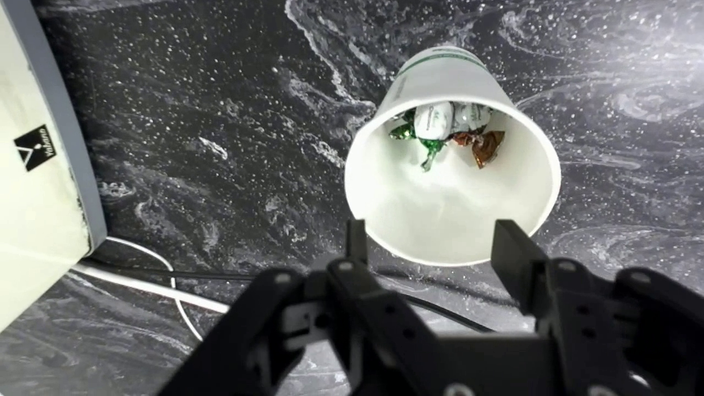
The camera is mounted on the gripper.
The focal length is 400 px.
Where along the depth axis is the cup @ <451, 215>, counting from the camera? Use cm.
~21.6 cm
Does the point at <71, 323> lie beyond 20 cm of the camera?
Yep
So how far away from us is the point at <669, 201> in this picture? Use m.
~0.277 m
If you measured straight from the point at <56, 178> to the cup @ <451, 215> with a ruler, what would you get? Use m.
~0.278 m
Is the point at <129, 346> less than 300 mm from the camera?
Nope
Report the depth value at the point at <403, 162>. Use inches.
~9.5 in
